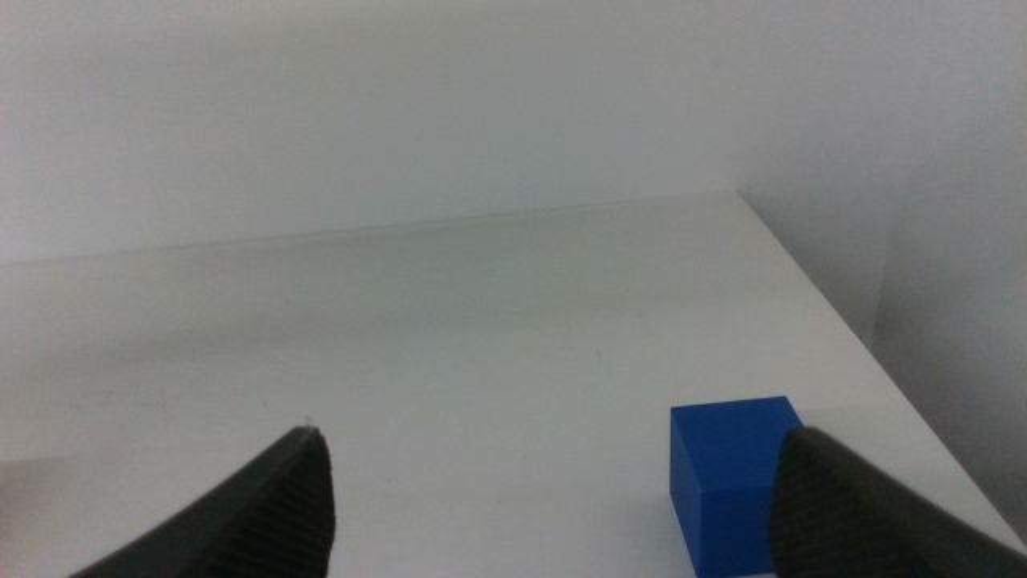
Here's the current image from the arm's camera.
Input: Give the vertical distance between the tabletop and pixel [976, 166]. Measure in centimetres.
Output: 4.3
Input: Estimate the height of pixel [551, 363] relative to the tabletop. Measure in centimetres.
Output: 0.0
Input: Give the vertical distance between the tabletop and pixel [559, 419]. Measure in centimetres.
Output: 0.0
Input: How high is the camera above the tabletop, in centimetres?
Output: 25.2
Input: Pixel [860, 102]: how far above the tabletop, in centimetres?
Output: 7.0
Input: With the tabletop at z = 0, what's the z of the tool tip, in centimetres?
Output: 16.6
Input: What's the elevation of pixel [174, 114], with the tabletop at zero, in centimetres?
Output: 11.8
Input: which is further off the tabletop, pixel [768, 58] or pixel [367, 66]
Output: pixel [367, 66]
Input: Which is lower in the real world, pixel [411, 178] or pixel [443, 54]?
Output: pixel [411, 178]
